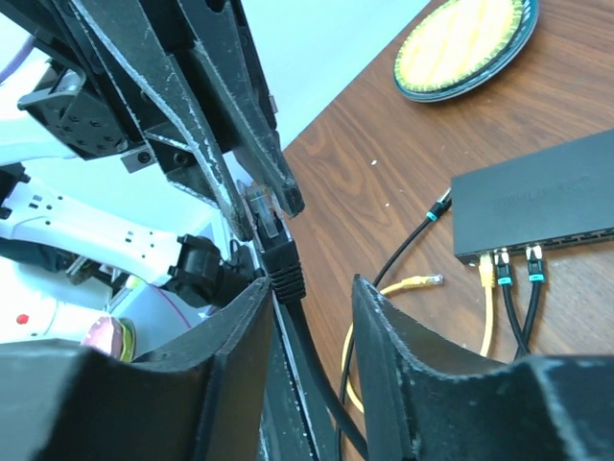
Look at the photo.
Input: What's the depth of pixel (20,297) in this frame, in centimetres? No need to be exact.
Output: about 80 centimetres
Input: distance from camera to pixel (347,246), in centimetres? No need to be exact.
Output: about 53 centimetres
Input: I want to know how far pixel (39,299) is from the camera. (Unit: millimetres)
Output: about 819 millimetres
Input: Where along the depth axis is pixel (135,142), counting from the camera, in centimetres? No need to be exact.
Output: about 18 centimetres
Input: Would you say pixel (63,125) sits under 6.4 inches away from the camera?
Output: nope
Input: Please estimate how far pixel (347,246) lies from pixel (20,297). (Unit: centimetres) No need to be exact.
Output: about 74 centimetres
